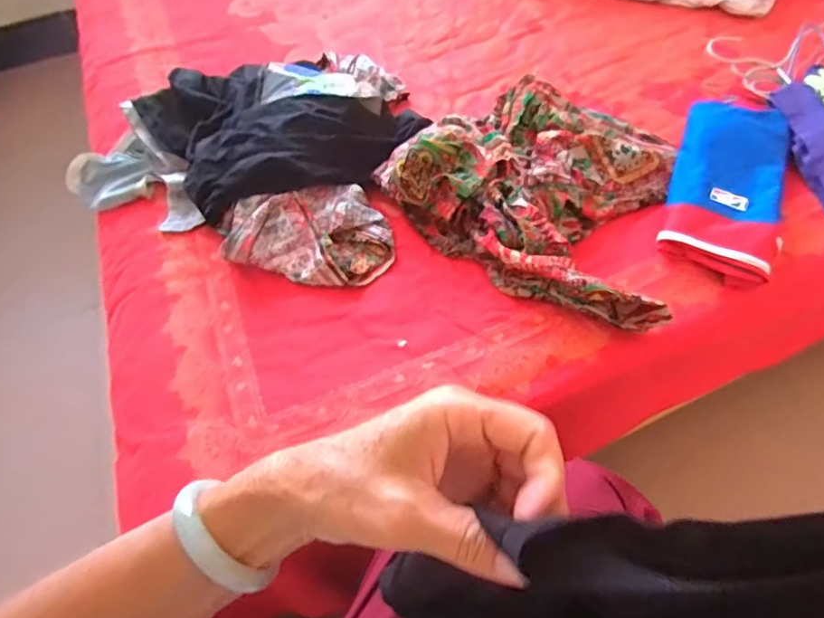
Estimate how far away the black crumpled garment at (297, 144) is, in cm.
75.0
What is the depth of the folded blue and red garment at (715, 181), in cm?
70.5
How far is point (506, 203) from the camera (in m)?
0.642
